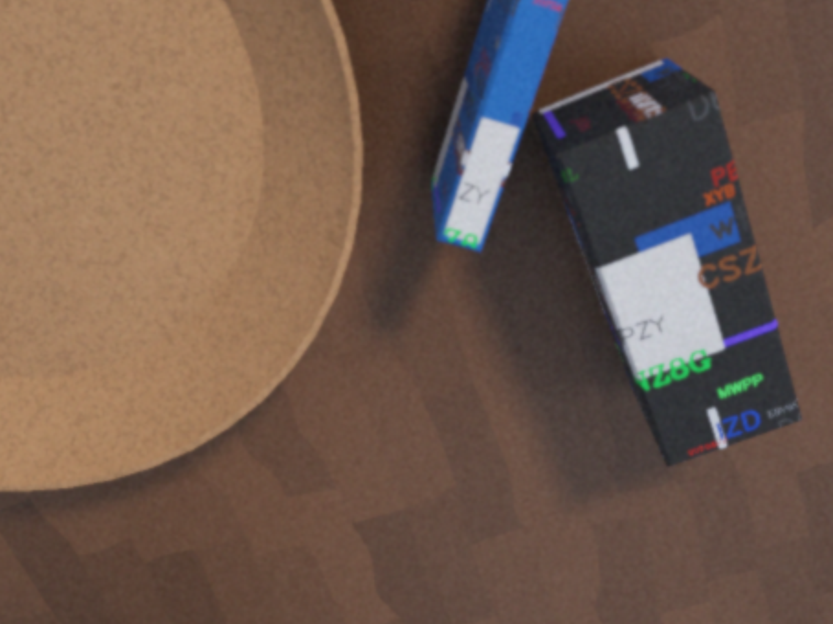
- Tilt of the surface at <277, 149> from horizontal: 34 degrees
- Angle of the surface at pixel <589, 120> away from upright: 0 degrees
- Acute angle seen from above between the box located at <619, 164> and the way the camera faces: 21 degrees
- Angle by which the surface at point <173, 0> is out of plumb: 90 degrees
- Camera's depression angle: 63 degrees
